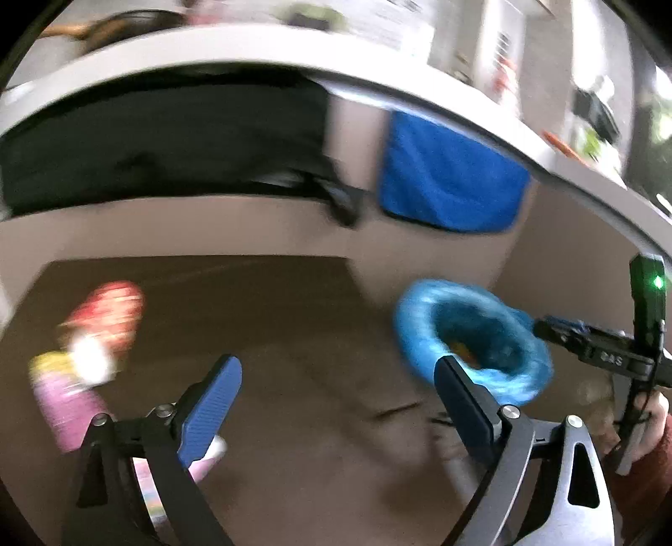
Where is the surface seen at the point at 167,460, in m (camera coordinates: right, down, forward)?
(-0.045, 0.047, 0.046)

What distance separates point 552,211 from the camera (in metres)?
0.406

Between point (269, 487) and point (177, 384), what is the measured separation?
127mm

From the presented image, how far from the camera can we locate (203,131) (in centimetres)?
24.8

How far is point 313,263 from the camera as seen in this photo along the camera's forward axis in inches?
15.76

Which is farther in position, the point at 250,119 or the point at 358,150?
the point at 358,150

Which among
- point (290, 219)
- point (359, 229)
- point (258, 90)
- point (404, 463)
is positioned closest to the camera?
point (404, 463)

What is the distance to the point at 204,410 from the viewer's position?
73 millimetres

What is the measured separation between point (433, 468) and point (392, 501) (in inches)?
1.99

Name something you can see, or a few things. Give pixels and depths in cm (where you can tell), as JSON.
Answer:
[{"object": "brown mat", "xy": [294, 336], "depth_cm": 27.8}, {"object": "red-and-pink wrapper", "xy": [105, 324]}]

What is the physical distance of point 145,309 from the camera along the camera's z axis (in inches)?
9.98

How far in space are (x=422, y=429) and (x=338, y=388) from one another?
93 mm

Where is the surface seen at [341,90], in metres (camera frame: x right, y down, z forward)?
(0.007, -0.253, 0.270)

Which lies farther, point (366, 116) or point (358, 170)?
point (358, 170)

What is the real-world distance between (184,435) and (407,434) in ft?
0.686

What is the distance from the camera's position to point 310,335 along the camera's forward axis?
285 mm

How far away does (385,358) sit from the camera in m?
0.279

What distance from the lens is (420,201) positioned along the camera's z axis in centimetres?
37.6
